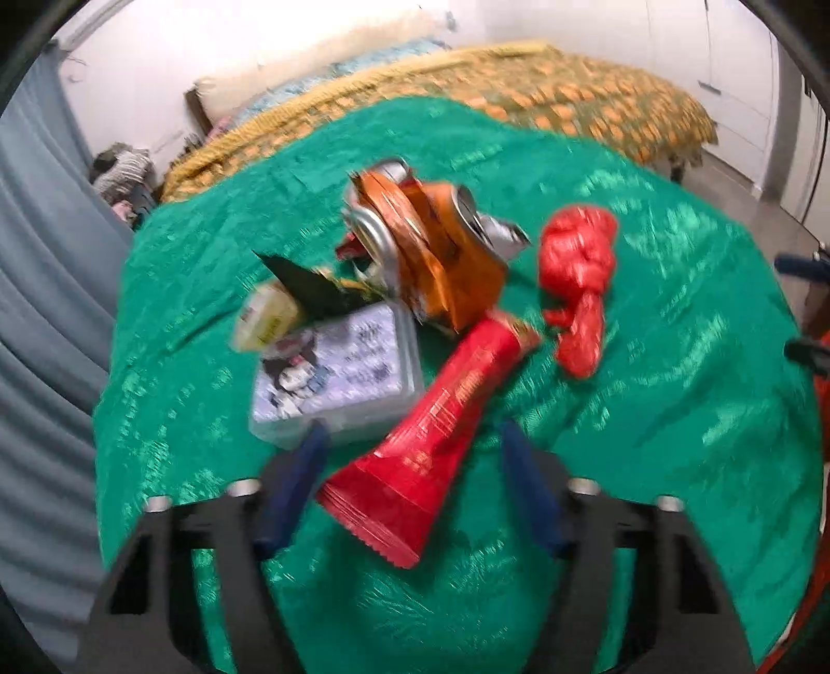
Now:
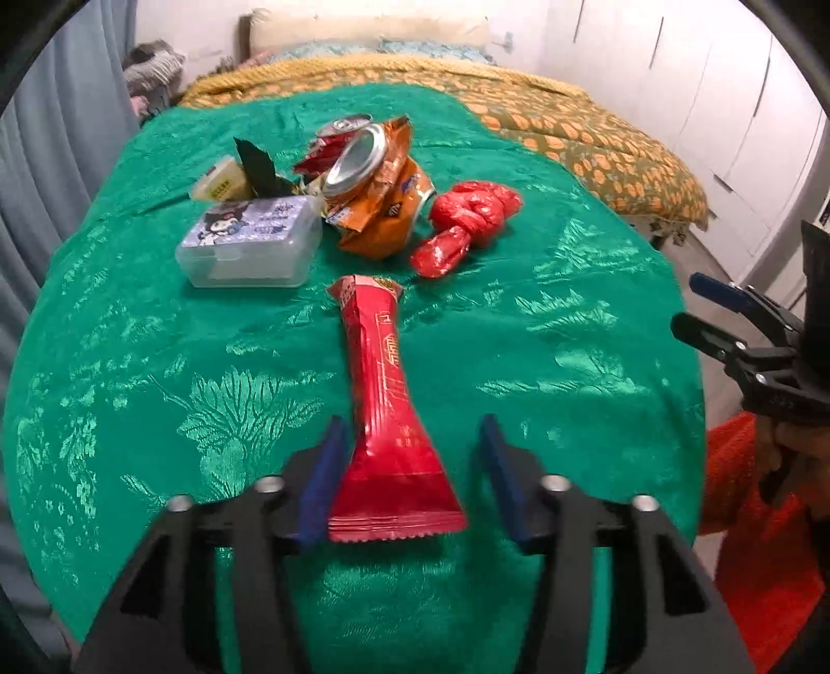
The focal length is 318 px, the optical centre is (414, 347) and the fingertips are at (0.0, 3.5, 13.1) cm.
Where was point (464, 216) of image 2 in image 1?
[587, 274]
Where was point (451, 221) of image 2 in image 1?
[577, 287]
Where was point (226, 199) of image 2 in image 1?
[281, 337]
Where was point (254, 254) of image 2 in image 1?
[366, 418]
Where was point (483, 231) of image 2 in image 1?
[606, 282]
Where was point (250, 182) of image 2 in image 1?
[302, 305]
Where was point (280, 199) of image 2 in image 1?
[353, 316]
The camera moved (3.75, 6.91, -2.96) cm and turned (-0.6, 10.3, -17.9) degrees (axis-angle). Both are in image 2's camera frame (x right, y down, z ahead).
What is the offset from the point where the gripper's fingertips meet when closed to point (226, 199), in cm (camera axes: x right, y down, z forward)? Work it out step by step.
Match in image 1: (281, 337)
Lens distortion: too large to triangulate
Estimated depth: about 17.3 cm
Right of the camera: about -12.9 cm
Down from the camera: about -10.1 cm
Offset = (right, down, depth) - fingertips = (-12.9, -10.1, 17.3) - (0.0, 3.5, 13.1) = (-12.9, -13.6, 4.2) cm
Is that point where the fingertips would close? no
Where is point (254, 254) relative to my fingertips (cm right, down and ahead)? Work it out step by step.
Match in image 1: (366, 418)
Lens distortion: too large to triangulate
Estimated depth: about 15.8 cm
Right of the camera: about -9.0 cm
Down from the camera: about -5.3 cm
Offset = (right, down, depth) - fingertips = (-9.0, -5.3, 15.8) - (0.0, 3.5, 13.1) = (-9.0, -8.8, 2.7) cm
Is that point where the fingertips would close? no
